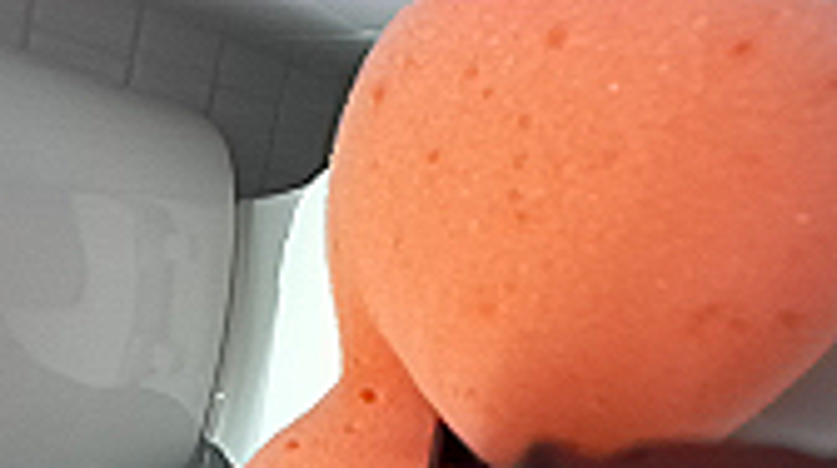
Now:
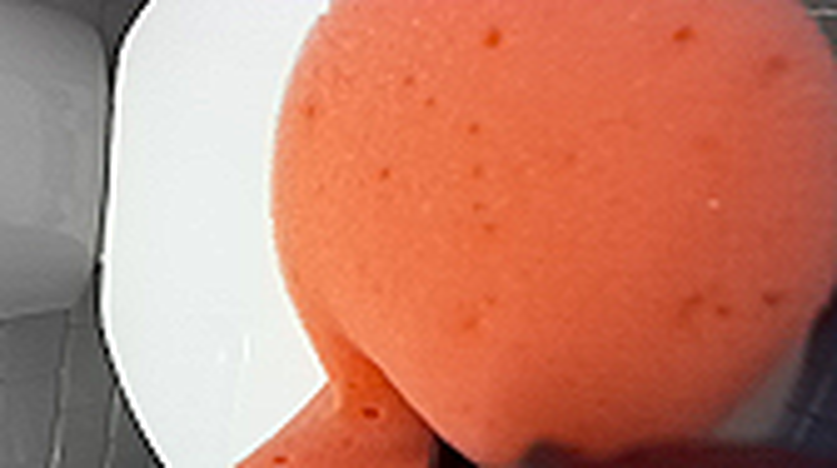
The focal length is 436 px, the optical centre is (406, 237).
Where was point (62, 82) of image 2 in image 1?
[177, 215]
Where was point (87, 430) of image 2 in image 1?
out of view
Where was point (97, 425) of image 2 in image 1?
out of view
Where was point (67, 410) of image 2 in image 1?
out of view
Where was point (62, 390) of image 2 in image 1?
out of view
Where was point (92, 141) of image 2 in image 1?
[209, 290]
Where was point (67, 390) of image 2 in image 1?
out of view
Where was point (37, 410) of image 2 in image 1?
out of view
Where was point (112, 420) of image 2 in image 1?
out of view
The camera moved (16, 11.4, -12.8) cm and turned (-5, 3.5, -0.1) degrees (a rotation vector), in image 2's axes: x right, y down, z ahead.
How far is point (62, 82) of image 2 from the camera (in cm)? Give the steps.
In image 1: (177, 215)
Lens distortion: small
Corrected for the turn = (177, 215) rotated by (5, -3.5, 0.1) degrees = (140, 175)
Shift in y = 175 - 82 = 93 px
Pixels from centre = 175 - 237 = -62 px
Depth = (focal length × move down - pixels from centre × move ahead) / shift = (436 × 11.4 - (-62) × (-12.8)) / 93 = (4970.4 - 793.6) / 93 = 4176.8 / 93 = 44.9 cm
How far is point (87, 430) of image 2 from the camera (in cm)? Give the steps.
In image 1: out of view, so can't triangulate
Estimated depth ≈ 75.9 cm
